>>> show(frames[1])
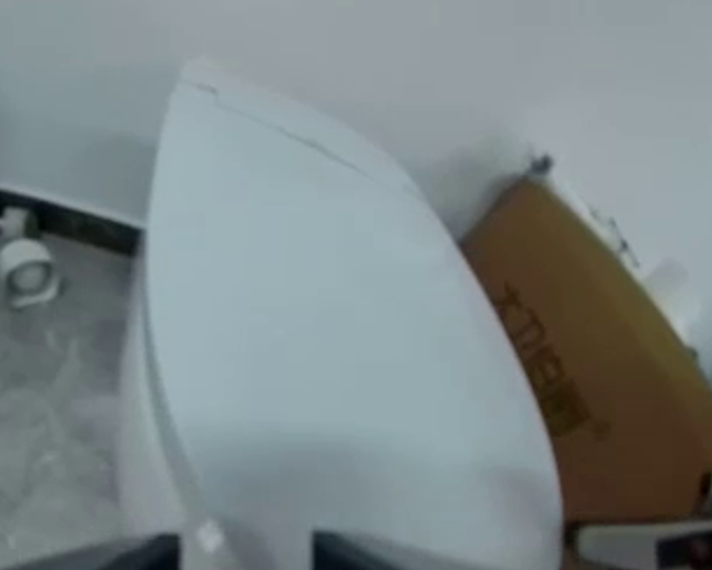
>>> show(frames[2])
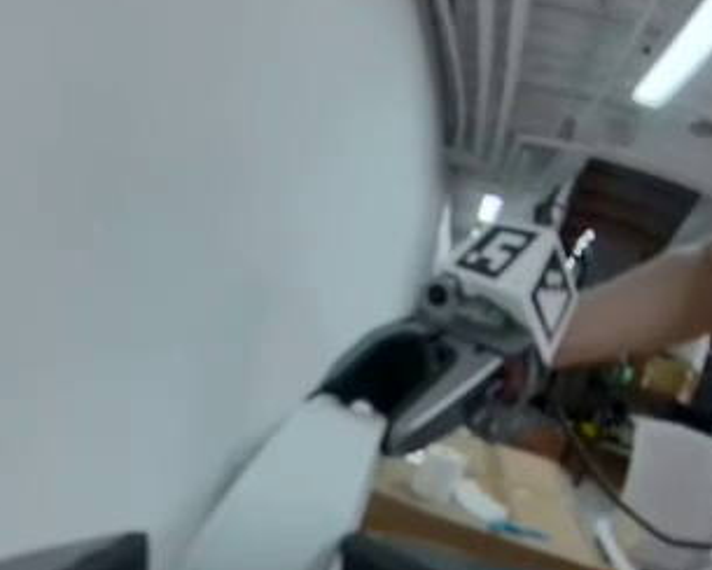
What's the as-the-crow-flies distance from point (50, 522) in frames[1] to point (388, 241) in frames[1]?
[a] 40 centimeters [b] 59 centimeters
b
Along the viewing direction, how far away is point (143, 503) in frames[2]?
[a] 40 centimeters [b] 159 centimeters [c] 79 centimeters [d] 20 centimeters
a
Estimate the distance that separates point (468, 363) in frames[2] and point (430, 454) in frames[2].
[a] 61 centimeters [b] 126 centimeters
a
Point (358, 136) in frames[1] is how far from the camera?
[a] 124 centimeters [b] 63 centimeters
b
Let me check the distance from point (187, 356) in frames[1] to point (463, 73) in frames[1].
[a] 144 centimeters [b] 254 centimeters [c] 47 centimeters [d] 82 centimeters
d
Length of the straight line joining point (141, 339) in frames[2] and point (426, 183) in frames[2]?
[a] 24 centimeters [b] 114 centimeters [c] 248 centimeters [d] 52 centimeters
c
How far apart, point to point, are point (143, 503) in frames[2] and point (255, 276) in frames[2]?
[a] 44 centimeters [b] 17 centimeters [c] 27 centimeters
a
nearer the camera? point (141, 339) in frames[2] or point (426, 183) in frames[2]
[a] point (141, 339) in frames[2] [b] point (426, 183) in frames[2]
a
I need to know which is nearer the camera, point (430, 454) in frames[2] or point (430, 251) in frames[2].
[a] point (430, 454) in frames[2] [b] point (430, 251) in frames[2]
a
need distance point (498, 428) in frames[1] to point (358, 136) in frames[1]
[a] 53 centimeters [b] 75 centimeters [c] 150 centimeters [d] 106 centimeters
a
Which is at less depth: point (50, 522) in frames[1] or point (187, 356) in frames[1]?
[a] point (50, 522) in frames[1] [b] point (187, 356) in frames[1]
b
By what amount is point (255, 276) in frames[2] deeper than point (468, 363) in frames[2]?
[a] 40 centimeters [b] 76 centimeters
a
